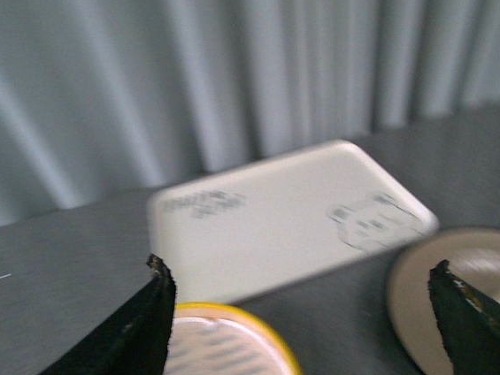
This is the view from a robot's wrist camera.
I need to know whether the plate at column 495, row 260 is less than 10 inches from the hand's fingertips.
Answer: No.
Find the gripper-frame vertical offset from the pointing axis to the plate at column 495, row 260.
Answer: Down: 7.0 inches.
